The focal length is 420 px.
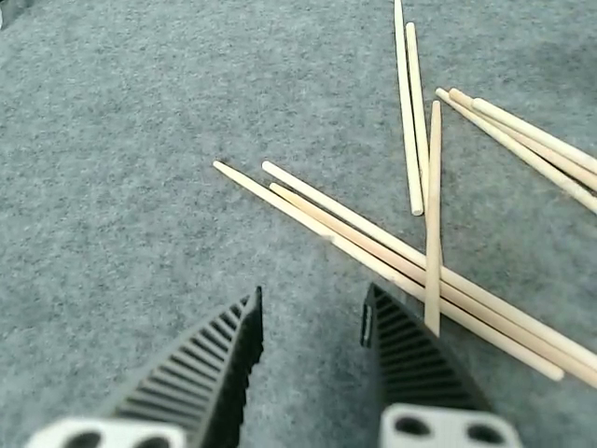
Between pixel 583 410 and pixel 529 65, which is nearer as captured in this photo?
pixel 583 410

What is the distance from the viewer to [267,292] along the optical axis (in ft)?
0.658

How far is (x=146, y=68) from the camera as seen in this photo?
0.988ft

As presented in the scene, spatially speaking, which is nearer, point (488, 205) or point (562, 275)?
point (562, 275)

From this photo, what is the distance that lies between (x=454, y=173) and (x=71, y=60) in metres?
0.288

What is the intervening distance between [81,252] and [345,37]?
8.50 inches

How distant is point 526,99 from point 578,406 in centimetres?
16.4

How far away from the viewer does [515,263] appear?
7.62 inches

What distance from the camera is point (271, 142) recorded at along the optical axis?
0.249 meters

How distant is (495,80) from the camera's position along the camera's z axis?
251 millimetres

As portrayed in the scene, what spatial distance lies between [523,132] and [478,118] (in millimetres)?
25

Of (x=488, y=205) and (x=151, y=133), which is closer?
(x=488, y=205)

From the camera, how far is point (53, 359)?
0.198 metres

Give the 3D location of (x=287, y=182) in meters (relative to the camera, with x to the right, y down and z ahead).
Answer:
(-0.005, -0.023, 0.230)

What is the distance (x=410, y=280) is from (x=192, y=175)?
0.442ft

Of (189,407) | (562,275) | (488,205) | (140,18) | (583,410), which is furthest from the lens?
(140,18)

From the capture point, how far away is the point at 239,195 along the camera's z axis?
23.2 cm

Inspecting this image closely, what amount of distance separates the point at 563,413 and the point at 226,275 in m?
0.152

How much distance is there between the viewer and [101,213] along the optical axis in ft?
0.783

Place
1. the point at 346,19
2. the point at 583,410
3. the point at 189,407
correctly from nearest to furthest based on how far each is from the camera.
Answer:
the point at 189,407
the point at 583,410
the point at 346,19

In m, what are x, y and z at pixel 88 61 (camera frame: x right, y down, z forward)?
(-0.156, -0.122, 0.315)

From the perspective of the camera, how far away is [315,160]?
23.9cm

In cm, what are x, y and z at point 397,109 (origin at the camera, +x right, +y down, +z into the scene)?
(6.0, -6.8, 25.0)
